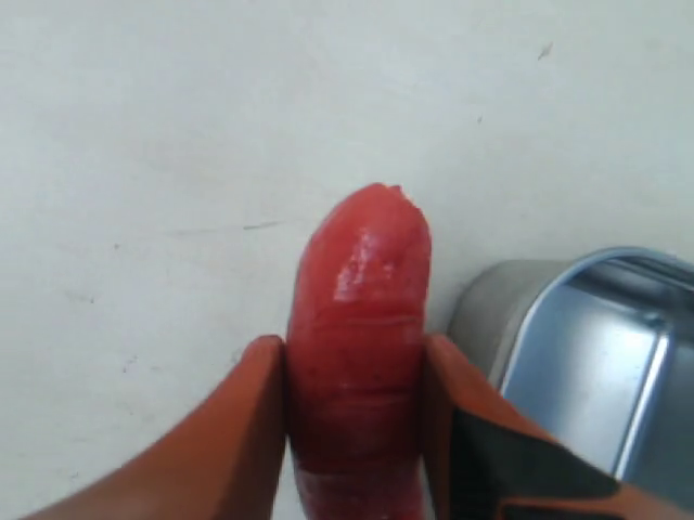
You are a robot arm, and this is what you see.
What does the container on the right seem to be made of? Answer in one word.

Metal

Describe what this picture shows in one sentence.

A shiny red, sausage-shaped object is held between blurry fingers above a scuffed pale surface, beside a metal container with a divider.

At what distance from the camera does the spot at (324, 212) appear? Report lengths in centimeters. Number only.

20.0

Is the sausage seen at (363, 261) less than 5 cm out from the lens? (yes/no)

No.

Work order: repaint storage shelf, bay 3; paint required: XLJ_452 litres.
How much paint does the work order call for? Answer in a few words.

XLJ_452 litres

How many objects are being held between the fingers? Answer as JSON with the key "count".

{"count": 1}

